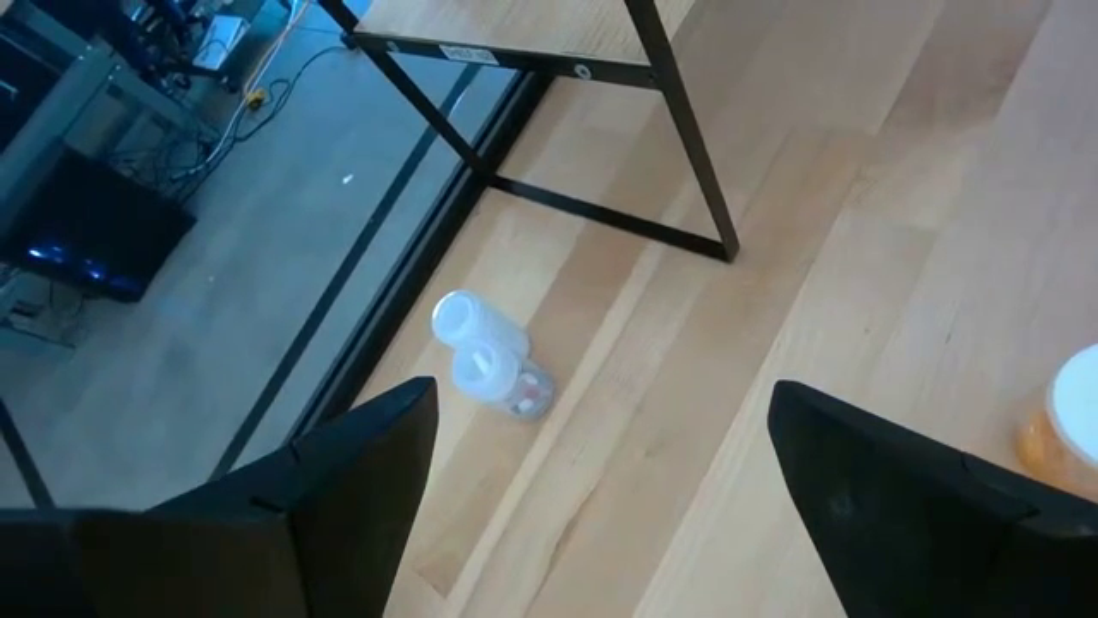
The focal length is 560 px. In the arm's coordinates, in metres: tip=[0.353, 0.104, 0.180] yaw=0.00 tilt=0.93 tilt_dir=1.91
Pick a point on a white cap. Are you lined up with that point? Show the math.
White cap: at (486, 368)
Going straight down, the gripper lands at: (739, 535)
Gap right in the picture ≈ -0.108 m
Gap up in the picture ≈ 0.081 m
Picture right, in the arm's axes = (cos(yaw), sin(yaw)) = (cos(0.00), sin(0.00)) = (1.000, 0.000)
Picture up, in the arm's axes = (-sin(yaw), cos(yaw)) = (0.000, 1.000)
Move = gap right × picture right + gap up × picture up = -0.108 × (1.000, 0.000) + 0.081 × (0.000, 1.000) = (-0.108, 0.081) m
Target = tip + move = (0.353, 0.104) + (-0.108, 0.081) = (0.245, 0.185) m
Distance to move = √((-0.108)² + 0.081²) = 0.135 m
Lined up (within 0.02 m)? 0.135 ≥ 0.02, so no
